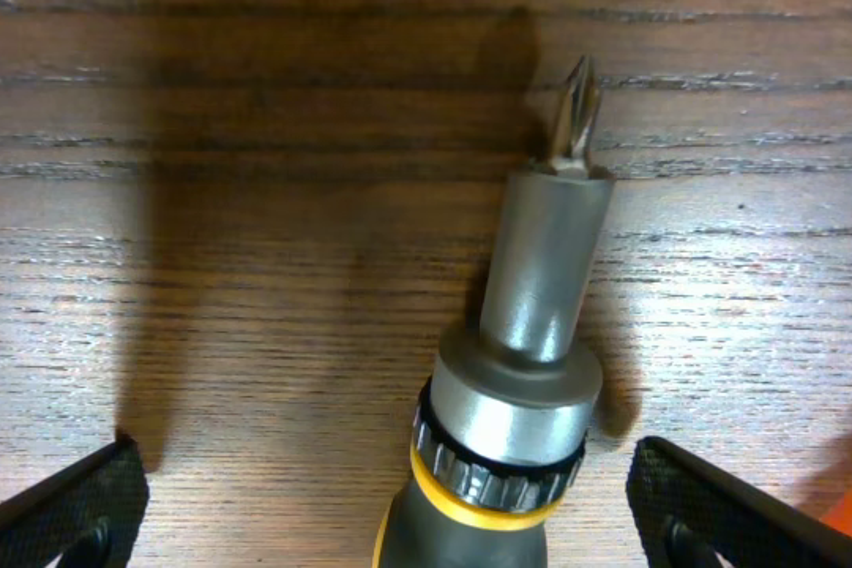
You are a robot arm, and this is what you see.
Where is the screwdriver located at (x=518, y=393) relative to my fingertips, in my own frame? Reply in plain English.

Move the gripper 1.7cm right, 3.2cm up and 2.0cm back.

